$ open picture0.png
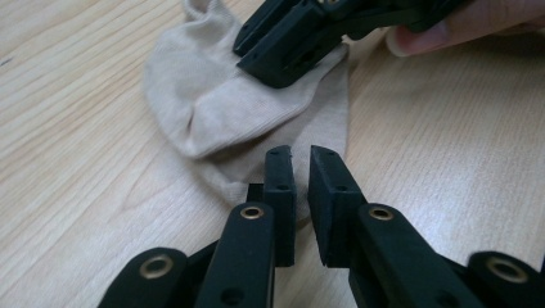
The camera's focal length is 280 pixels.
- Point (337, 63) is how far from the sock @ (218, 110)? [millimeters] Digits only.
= 63
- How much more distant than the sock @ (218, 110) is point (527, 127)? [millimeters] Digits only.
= 41
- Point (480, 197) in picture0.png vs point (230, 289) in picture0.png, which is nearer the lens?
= point (230, 289) in picture0.png
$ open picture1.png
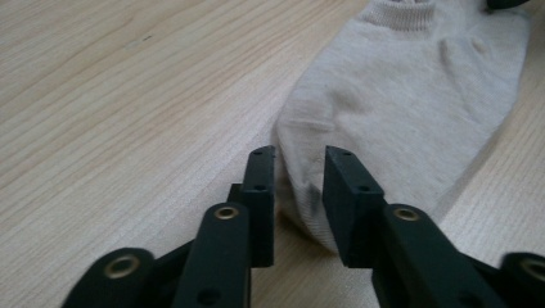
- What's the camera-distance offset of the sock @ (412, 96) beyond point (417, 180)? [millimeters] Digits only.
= 27
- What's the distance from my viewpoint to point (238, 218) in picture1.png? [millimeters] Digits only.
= 66
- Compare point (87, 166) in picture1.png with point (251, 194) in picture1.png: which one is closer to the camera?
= point (251, 194) in picture1.png
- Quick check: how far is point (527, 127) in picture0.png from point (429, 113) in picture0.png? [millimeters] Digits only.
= 48
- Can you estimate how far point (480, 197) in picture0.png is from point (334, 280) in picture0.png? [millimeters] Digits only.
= 74
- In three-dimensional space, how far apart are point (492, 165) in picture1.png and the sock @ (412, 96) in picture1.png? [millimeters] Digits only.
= 49
